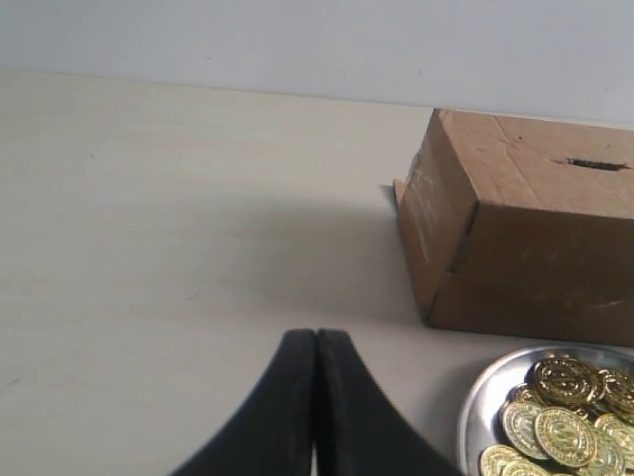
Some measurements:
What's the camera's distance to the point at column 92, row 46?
About 62.2 centimeters.
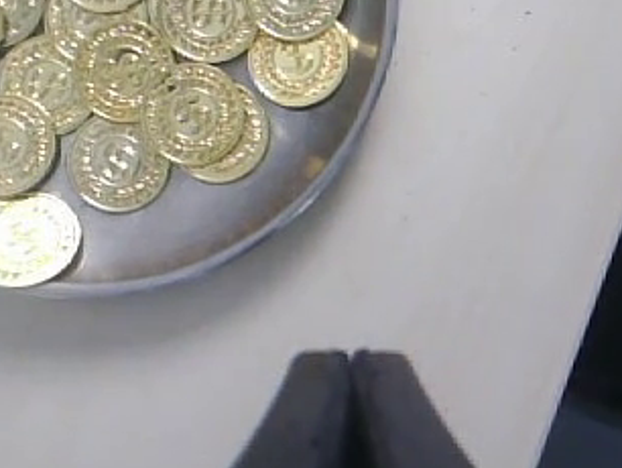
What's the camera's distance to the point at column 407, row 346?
About 33.4 centimeters.
